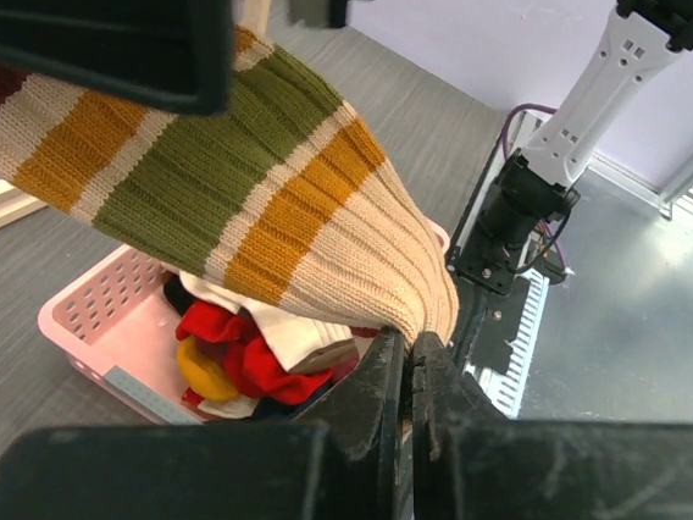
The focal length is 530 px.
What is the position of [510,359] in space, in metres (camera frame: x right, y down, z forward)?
(0.179, 0.108, 0.555)

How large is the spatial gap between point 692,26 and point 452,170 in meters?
0.40

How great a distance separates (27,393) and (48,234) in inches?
5.93

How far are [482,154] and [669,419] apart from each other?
0.44 meters

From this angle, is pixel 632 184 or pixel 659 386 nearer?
pixel 659 386

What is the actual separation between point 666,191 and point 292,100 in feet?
2.90

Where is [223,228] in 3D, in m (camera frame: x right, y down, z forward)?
(-0.030, -0.008, 0.136)

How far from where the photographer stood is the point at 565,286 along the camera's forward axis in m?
0.65

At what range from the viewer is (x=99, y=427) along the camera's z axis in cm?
3.7

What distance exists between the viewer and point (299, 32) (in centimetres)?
81.8

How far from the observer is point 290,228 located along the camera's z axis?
5.39 inches

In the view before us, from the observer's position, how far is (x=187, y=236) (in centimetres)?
13.6

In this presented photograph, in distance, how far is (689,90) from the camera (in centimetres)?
72.6

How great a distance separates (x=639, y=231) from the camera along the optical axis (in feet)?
2.49

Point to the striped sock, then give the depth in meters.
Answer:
[250, 183], 0.136 meters

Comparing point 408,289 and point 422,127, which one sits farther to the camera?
point 422,127

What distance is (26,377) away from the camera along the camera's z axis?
1.405ft

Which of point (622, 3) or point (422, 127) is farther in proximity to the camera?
point (422, 127)
